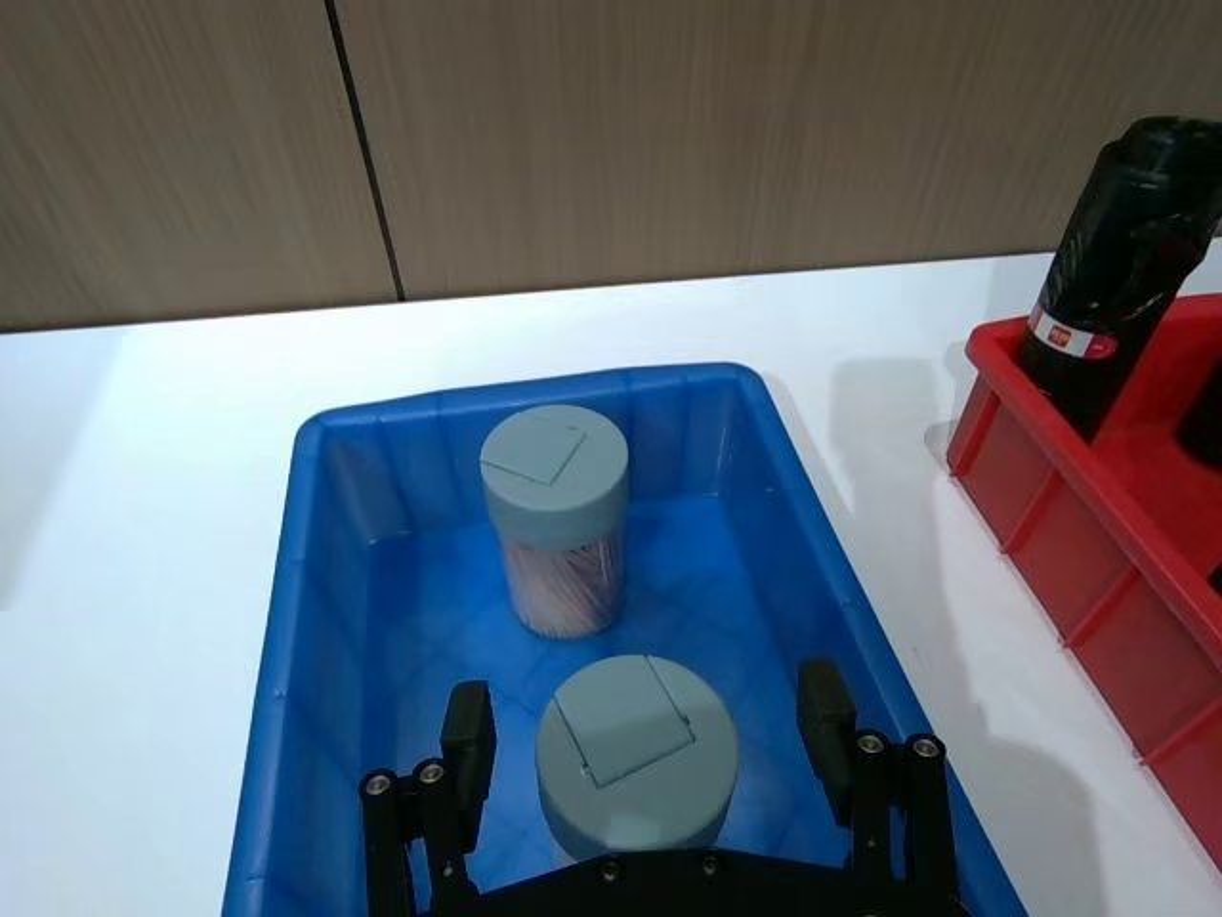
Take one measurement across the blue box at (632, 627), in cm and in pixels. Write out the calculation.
True size: about 17.6 cm
Edges: (262, 666), (867, 603)
Apparent size = sqrt((867 - 262)^2 + (666 - 603)^2) = 608 px
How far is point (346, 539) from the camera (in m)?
0.288
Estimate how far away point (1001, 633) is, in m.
0.304
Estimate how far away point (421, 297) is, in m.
0.469
